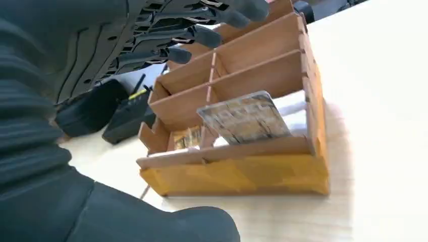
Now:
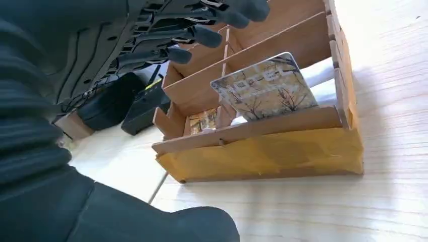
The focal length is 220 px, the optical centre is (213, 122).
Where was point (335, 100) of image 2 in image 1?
[306, 130]
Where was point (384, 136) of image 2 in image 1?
[347, 161]
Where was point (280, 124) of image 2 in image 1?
[258, 148]
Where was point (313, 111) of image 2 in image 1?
[286, 140]
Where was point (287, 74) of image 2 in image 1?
[265, 108]
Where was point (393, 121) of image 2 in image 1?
[355, 147]
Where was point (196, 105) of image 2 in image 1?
[180, 121]
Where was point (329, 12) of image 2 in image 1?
[303, 51]
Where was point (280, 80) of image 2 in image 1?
[259, 113]
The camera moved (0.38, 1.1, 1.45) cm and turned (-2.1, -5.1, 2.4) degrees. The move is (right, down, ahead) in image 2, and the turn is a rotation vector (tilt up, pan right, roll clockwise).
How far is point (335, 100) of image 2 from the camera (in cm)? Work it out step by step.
Same point in image 1: (306, 130)
Lens distortion: small
With the camera's turn undone = (306, 130) rotated by (2.1, 5.1, -2.4) degrees = (330, 118)
Shift in y = 118 − 100 = 18 px
Pixels from centre = 118 − 122 = -4 px
Depth = (focal length × move down − pixels from centre × move ahead) ÷ shift = (220 × 1.1 − (-4) × 1.45) ÷ 18 = (242 − (-5.8)) ÷ 18 = 247.8 ÷ 18 = 13.8 cm
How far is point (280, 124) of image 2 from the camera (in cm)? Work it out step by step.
Same point in image 1: (258, 148)
Lens distortion: small
With the camera's turn undone = (258, 148) rotated by (2.1, 5.1, -2.4) degrees = (280, 138)
Shift in y = 138 − 124 = 14 px
Pixels from centre = 138 − 122 = 16 px
Depth = (focal length × move down − pixels from centre × move ahead) ÷ shift = (220 × 1.1 − 16 × 1.45) ÷ 14 = (242 − 23.2) ÷ 14 = 218.8 ÷ 14 = 15.6 cm
